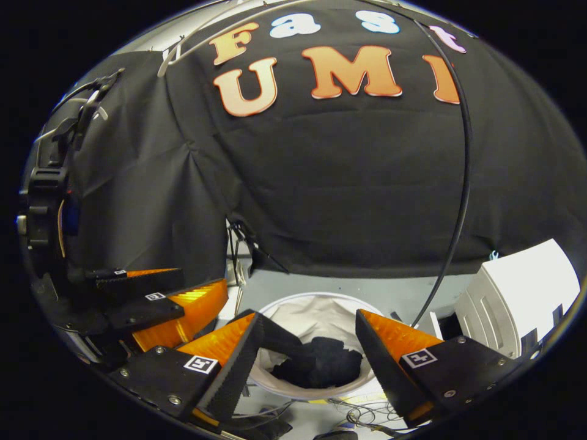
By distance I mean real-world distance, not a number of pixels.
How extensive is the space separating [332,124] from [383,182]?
14.68 inches

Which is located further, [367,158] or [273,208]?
[273,208]

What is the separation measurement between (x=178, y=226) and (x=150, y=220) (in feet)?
0.565

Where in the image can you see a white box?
(523,294)

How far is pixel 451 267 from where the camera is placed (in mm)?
1105

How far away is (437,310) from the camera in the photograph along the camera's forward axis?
1.039 meters

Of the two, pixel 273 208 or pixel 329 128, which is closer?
pixel 329 128

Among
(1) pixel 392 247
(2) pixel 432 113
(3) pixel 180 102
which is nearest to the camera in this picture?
(2) pixel 432 113

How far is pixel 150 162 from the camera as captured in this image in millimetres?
736

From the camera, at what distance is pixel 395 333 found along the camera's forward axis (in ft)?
0.300

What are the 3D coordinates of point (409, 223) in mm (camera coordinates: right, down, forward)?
(621, 21, 913)

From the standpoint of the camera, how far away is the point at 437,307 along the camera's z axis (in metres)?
1.053

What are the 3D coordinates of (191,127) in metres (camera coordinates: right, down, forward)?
(-0.547, -0.559, 0.829)

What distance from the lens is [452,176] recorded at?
689 millimetres

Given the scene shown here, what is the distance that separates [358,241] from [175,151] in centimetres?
115.9

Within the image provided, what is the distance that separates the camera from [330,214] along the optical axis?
3.269ft

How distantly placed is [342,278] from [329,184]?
3.058 feet

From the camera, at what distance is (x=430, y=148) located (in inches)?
25.83
